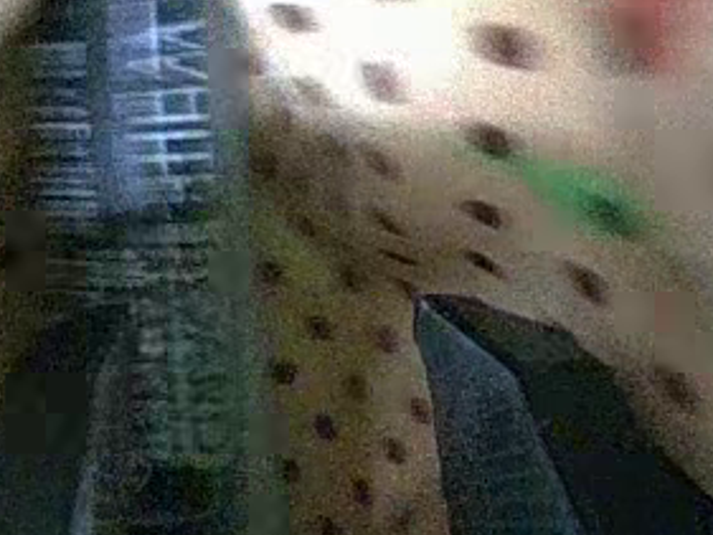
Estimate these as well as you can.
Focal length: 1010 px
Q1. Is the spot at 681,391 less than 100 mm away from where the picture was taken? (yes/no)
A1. yes

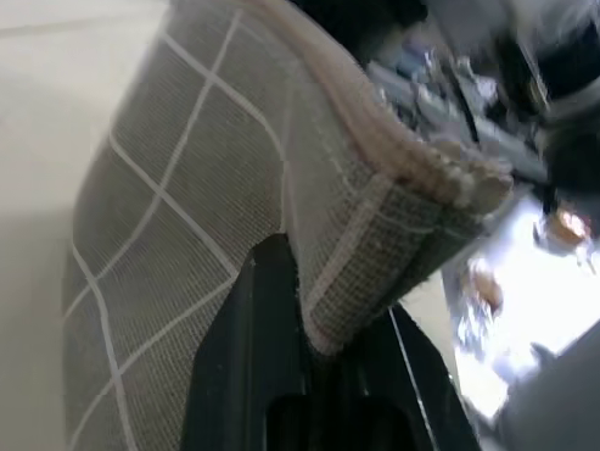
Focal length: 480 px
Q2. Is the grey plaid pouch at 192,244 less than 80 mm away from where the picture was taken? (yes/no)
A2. no

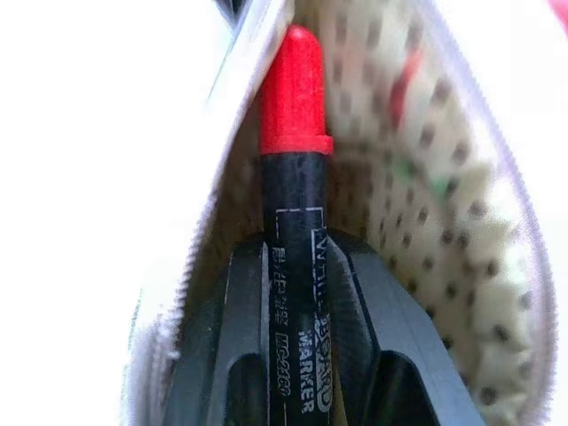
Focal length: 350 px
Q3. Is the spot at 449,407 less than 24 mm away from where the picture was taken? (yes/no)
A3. no

